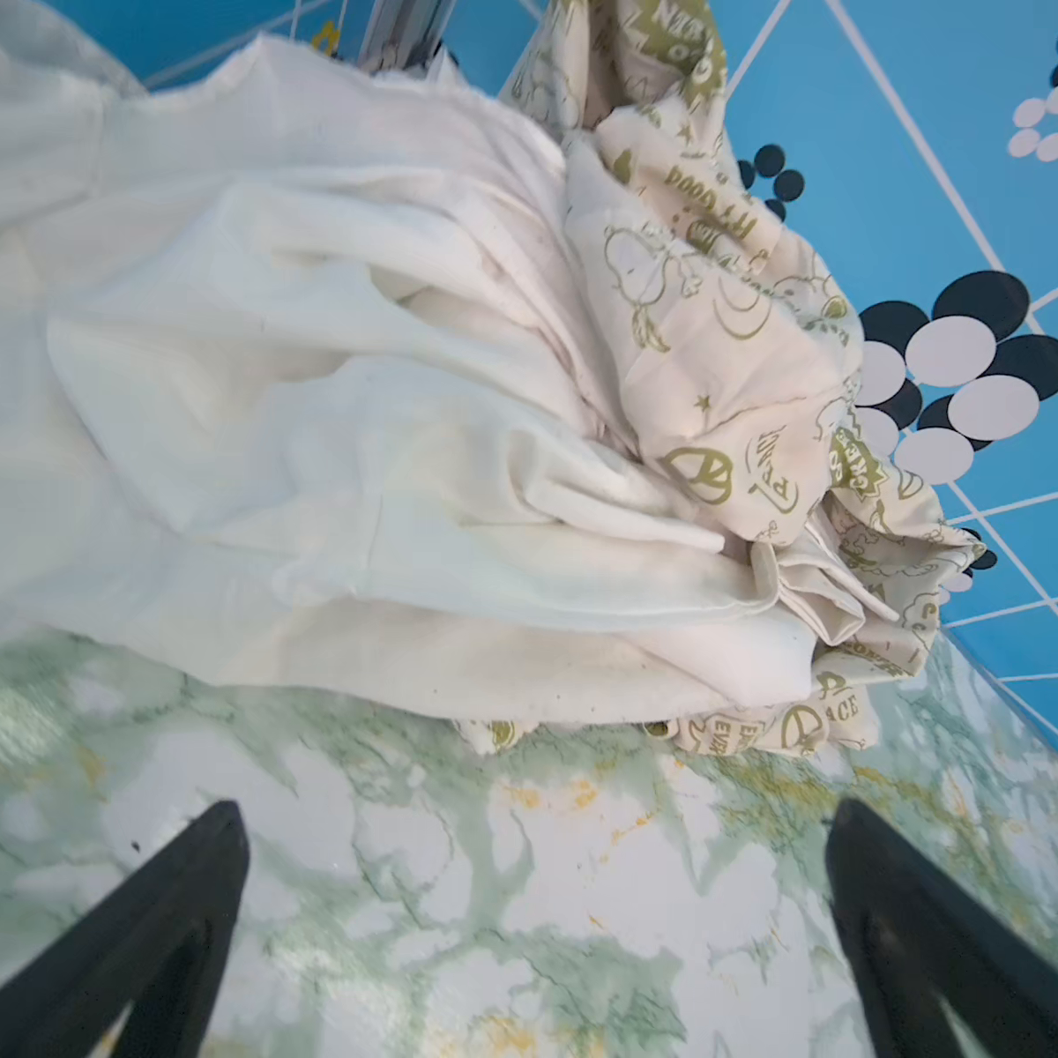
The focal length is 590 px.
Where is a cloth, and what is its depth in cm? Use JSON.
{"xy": [212, 339], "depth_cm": 20.3}
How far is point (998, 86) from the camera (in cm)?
34.2
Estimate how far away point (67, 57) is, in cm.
22.8
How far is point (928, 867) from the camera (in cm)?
7.8
